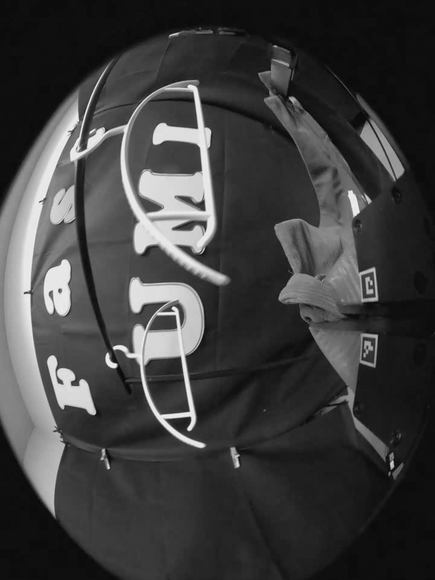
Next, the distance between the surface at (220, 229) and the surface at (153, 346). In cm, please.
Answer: About 50.9 centimetres.
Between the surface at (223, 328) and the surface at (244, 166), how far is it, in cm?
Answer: About 65.7 centimetres.
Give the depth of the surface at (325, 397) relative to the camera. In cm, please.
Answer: About 86.4 centimetres.
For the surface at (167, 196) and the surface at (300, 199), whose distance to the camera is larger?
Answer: The surface at (300, 199).
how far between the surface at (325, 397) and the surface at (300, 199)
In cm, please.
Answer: About 111.2 centimetres.
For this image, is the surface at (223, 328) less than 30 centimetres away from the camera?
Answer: No.
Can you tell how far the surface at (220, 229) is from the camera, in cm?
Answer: About 67.0 centimetres.
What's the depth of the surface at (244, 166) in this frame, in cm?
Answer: About 66.4 centimetres.
